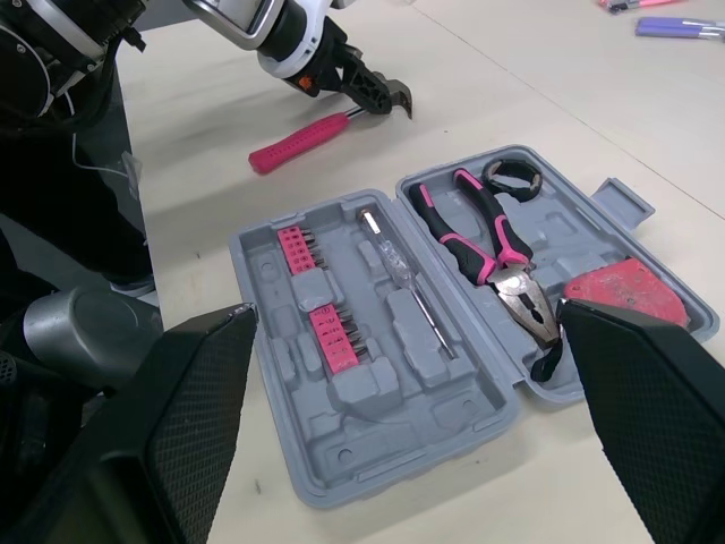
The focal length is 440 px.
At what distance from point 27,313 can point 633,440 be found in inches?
17.03

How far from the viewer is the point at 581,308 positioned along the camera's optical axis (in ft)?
0.28

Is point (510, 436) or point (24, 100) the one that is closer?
point (510, 436)

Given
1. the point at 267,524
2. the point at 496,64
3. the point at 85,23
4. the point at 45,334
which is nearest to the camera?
the point at 267,524

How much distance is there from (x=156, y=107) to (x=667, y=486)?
540 millimetres

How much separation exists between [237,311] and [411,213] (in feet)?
0.79

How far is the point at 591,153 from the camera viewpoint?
0.38 meters

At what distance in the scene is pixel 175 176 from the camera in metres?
0.40

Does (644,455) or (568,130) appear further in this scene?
(568,130)

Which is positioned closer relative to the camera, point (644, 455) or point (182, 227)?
point (644, 455)

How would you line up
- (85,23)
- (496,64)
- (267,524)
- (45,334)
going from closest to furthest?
(267,524), (85,23), (45,334), (496,64)

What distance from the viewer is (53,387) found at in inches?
12.38

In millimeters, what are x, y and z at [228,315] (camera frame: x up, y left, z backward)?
(-9, 26, -89)

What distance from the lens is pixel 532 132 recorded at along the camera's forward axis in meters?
0.41

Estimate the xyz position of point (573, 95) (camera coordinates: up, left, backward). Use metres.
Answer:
(0.178, -0.217, -0.442)

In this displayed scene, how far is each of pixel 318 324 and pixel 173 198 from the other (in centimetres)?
20.3

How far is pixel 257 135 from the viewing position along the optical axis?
43.3cm

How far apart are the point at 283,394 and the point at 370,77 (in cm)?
30.1

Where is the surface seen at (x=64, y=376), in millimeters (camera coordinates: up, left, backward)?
(-81, 227, -341)

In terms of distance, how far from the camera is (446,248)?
299 mm

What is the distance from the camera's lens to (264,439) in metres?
0.24

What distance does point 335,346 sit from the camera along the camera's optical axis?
0.833 feet

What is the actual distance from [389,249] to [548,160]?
7.11 inches
